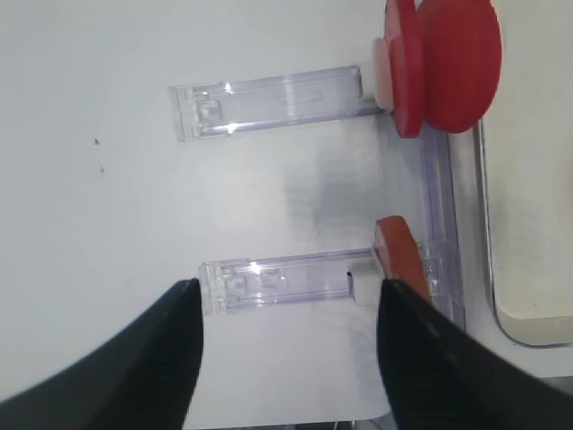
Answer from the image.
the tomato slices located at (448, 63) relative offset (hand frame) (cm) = right 8.4 / up 5.0 / forward 13.5
